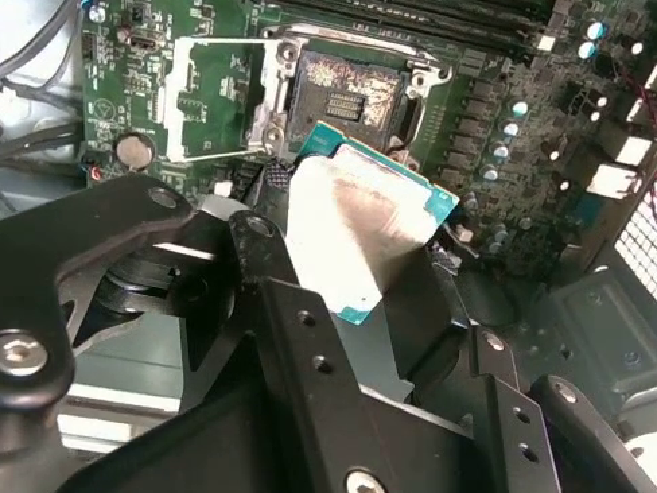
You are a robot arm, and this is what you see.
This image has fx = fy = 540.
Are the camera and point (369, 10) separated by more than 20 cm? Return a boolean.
true
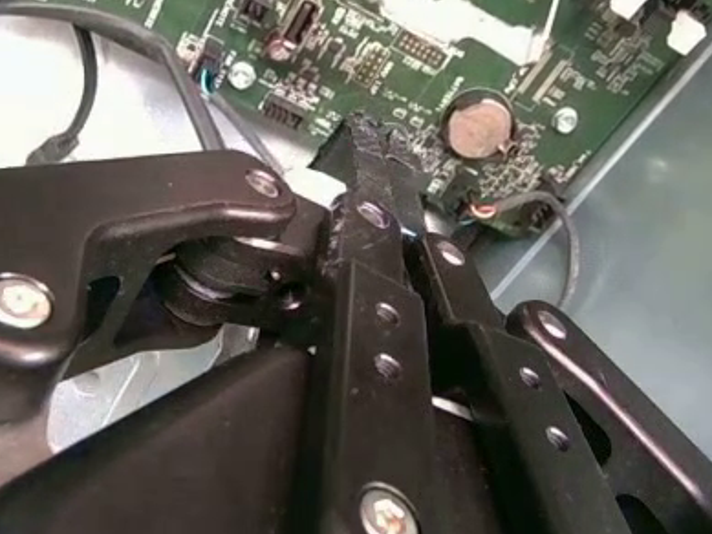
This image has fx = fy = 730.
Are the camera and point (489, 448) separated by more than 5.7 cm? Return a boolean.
true
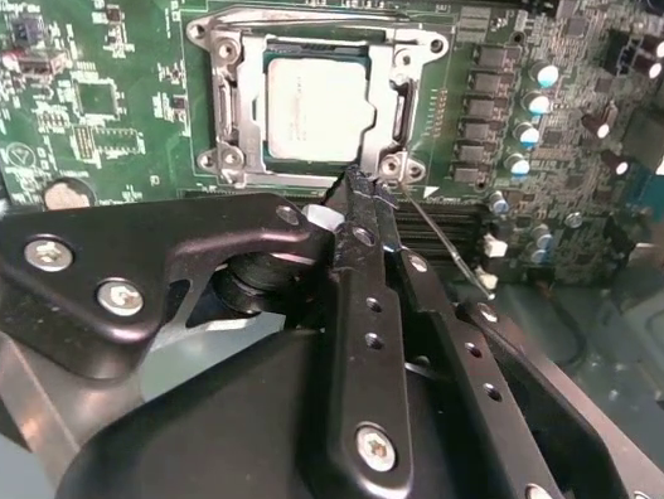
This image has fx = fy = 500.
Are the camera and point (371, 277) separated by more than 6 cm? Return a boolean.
true
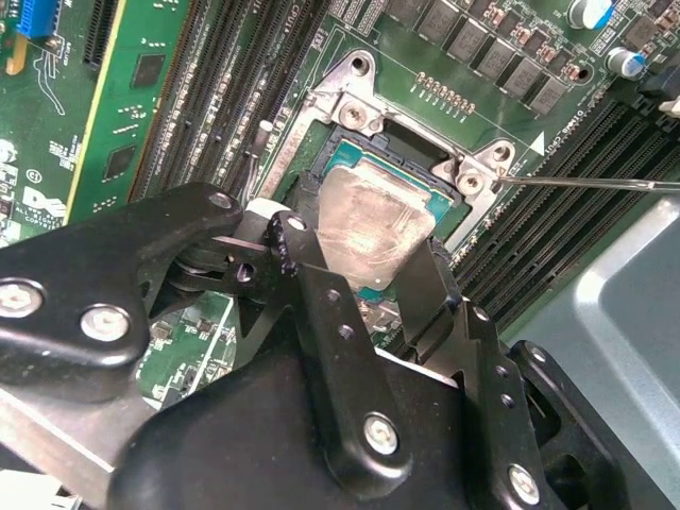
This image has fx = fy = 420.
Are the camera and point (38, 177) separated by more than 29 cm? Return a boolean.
false
